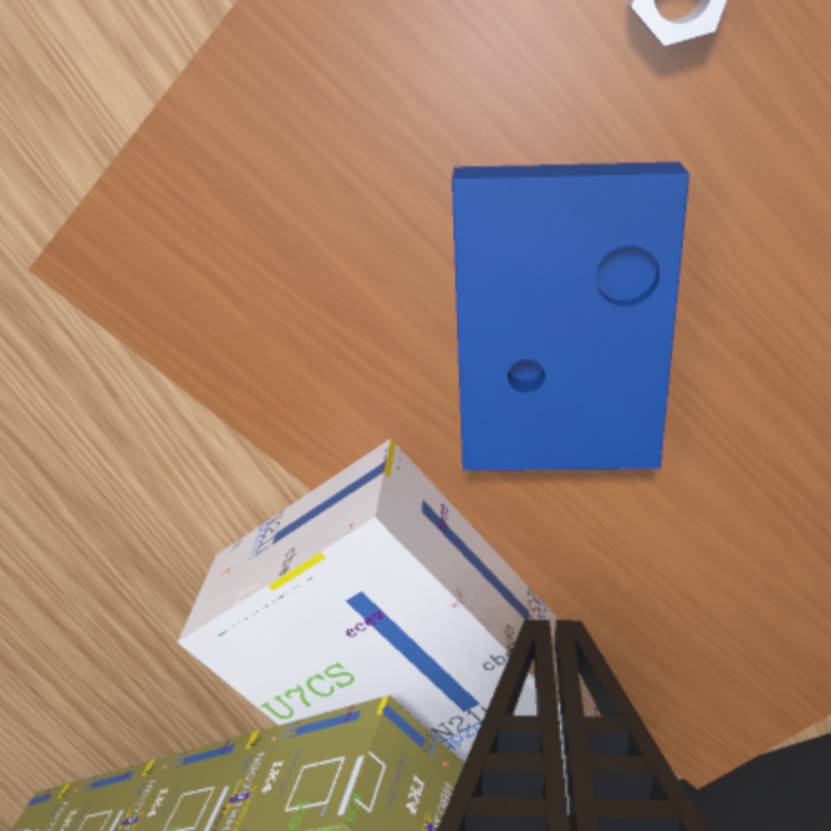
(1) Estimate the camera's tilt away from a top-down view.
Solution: Approximately 30 degrees.
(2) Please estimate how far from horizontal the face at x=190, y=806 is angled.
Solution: Approximately 90 degrees.
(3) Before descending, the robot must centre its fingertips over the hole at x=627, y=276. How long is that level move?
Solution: Approximately 3 centimeters.
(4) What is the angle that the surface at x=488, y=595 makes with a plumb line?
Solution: Approximately 0 degrees.
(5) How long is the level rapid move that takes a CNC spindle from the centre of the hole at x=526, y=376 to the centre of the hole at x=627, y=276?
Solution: Approximately 4 centimeters.
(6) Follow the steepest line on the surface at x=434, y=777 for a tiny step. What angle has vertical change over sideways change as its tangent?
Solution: Approximately 75 degrees.
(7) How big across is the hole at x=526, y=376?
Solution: Approximately 1 centimeter.
